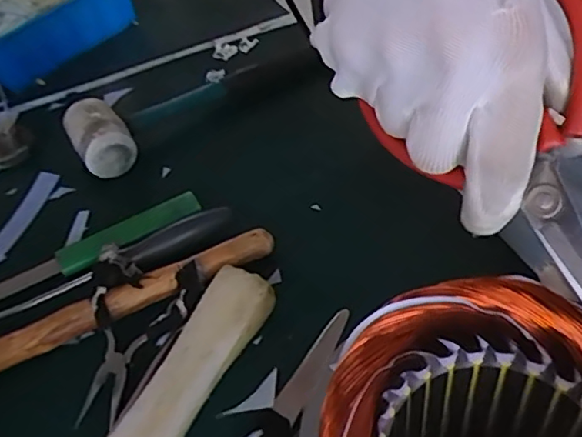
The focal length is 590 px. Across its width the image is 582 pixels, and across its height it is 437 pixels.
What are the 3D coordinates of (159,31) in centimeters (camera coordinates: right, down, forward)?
(-15.7, -22.5, 70.3)

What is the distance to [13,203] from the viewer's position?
1.643 ft

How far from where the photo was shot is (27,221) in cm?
48.0

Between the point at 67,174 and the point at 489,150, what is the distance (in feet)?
1.358

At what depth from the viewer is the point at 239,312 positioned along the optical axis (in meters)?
0.378

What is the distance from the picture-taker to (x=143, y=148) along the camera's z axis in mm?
542

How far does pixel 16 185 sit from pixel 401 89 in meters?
0.414

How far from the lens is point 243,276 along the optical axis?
396 millimetres

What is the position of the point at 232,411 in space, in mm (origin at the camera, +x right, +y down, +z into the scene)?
(-36, 118, 359)

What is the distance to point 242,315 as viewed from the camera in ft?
1.240

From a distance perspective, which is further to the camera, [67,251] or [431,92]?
[67,251]

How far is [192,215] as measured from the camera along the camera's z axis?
1.485 feet

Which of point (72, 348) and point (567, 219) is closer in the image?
point (567, 219)

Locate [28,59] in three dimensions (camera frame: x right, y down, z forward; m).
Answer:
(-0.272, -0.165, 0.608)

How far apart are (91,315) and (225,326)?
99mm

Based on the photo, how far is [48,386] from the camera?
1.335 feet

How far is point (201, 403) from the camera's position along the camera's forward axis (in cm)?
34.9

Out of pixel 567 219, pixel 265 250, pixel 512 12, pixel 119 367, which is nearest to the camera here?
pixel 512 12

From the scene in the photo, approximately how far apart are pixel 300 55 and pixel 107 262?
29.2 centimetres

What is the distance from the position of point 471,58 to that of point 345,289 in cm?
25.8

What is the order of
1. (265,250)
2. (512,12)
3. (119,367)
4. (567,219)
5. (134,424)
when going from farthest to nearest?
1. (265,250)
2. (119,367)
3. (134,424)
4. (567,219)
5. (512,12)

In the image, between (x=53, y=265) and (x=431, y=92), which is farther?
(x=53, y=265)

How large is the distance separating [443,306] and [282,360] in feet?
0.595
